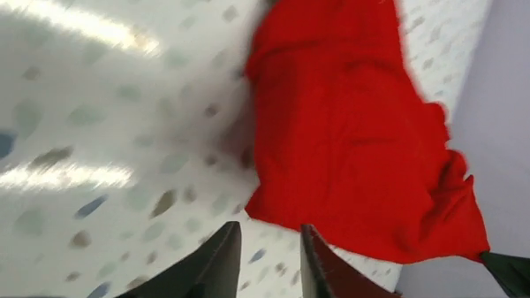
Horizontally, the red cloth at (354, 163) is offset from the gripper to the right.
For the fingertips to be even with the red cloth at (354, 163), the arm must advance 5.0 inches.
